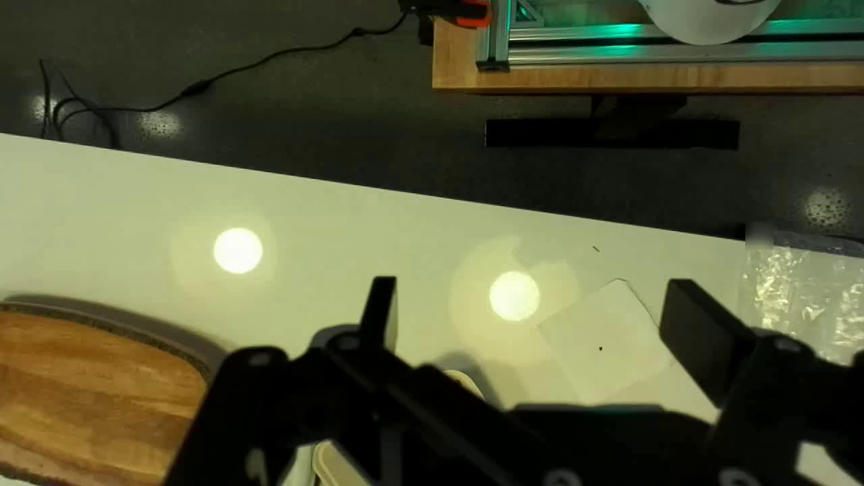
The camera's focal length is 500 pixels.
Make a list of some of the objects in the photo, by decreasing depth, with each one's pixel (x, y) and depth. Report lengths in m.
1. black cable: [201, 86], 1.718 m
2. wooden cutting board: [81, 404], 0.775 m
3. white round object: [237, 250], 0.709 m
4. clear plastic bag: [809, 289], 0.569 m

